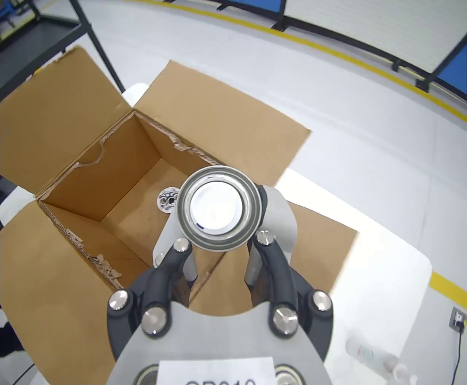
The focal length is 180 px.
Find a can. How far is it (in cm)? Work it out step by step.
Location: (217, 209)
Edges: (218, 165), (218, 251)
Span in pixels = 251 - 165 = 86 px
True span ≈ 4.7 cm
Depth = focal length * true span / span in pixels = 180 * 4.7 / 86 = 9.8 cm
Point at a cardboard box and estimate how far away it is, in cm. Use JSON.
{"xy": [96, 160], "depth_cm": 33.0}
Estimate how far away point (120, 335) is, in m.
0.07
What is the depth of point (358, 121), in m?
1.29
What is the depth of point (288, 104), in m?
1.37
